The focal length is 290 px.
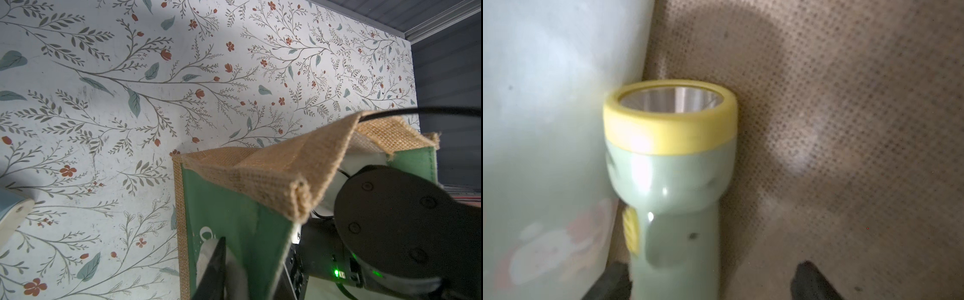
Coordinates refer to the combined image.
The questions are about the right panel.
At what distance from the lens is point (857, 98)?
3.46 inches

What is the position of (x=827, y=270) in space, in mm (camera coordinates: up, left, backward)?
(-42, -39, -116)

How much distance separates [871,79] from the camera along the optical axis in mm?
84

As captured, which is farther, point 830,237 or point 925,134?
point 830,237

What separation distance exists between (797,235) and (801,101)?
50 millimetres

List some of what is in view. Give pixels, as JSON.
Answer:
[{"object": "pale green flashlight", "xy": [673, 200]}]

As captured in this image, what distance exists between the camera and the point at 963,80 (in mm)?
75

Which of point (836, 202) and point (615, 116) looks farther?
point (836, 202)

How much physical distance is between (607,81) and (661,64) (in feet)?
0.09

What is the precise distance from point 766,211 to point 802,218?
0.048 feet

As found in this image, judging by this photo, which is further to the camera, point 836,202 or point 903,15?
point 836,202

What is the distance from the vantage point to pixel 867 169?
9.5 cm

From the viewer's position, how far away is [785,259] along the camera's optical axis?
0.12m

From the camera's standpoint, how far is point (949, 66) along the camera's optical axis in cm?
7.5

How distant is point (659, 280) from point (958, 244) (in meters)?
0.09

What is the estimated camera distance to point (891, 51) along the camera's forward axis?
0.258 feet

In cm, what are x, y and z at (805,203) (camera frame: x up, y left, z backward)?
(-1.7, -3.0, -11.0)

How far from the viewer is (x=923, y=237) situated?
3.74 inches
